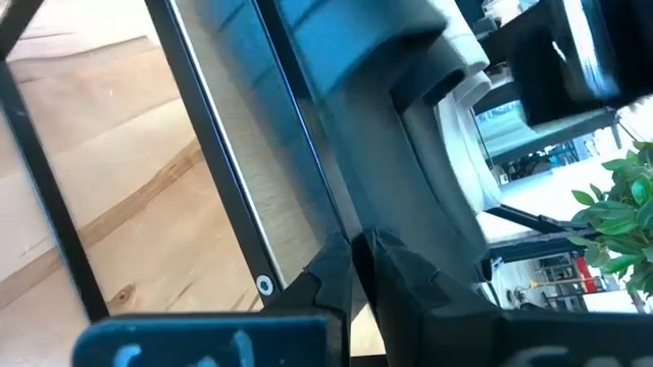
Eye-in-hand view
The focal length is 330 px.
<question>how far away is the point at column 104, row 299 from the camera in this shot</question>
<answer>Around 19.7 centimeters</answer>
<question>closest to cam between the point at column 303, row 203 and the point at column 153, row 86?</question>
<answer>The point at column 303, row 203</answer>
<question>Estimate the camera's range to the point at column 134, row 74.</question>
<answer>Around 27.1 centimeters</answer>
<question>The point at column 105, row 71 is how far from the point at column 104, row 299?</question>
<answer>Around 17.3 centimeters</answer>
